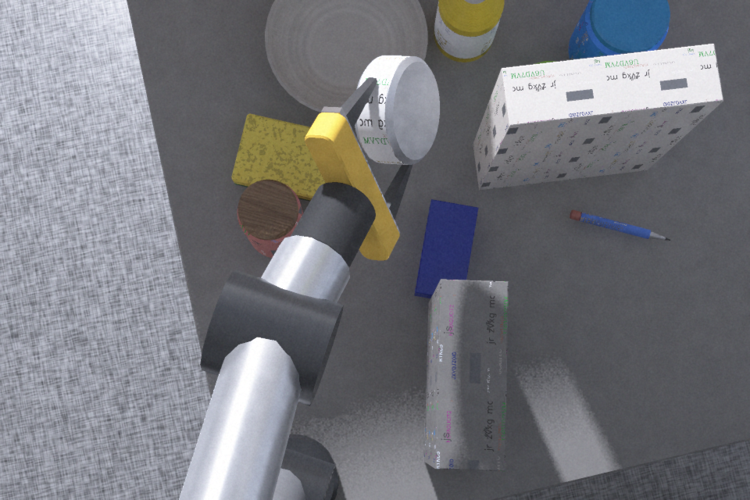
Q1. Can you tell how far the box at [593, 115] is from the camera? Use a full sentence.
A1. The range from the camera to the box at [593, 115] is 1.04 m.

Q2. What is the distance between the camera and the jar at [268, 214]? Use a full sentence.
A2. The jar at [268, 214] has a depth from the camera of 1.19 m.

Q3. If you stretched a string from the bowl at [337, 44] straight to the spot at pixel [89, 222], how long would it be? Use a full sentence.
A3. Going straight from the bowl at [337, 44] to the spot at pixel [89, 222] covers 0.83 m.

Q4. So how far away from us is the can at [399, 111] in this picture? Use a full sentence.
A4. Measured from the camera, the can at [399, 111] is 0.95 m away.

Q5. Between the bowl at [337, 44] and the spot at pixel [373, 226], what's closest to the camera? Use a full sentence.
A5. From the camera's viewpoint, the closer of the bowl at [337, 44] and the spot at pixel [373, 226] is the spot at pixel [373, 226].

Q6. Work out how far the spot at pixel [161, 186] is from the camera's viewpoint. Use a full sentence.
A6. The camera is separated from the spot at pixel [161, 186] by 2.05 m.

